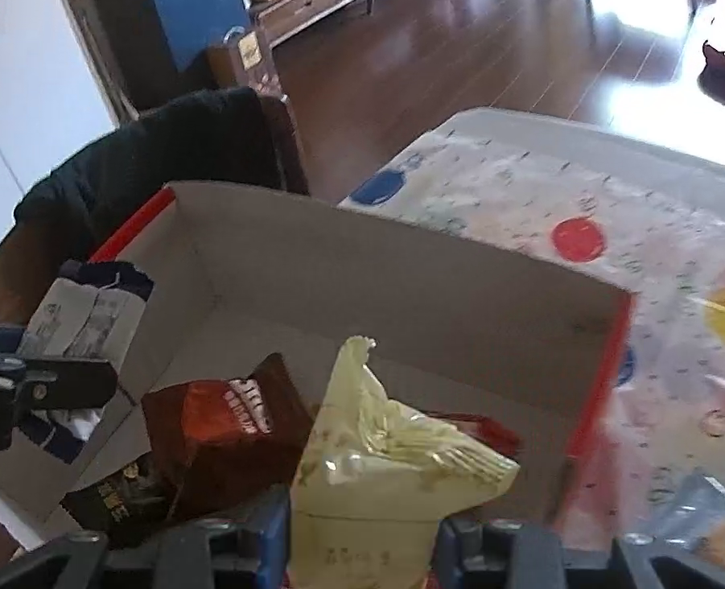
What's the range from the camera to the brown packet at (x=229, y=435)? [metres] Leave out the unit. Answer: 0.290
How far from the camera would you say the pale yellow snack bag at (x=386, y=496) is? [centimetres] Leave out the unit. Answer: 12.2
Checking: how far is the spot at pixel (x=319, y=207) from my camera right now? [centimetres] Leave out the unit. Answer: 31.5
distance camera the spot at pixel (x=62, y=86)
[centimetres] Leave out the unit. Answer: 166.0
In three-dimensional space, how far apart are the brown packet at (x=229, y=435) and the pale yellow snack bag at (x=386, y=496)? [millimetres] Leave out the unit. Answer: 185
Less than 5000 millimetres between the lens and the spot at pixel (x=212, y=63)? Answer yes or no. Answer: yes
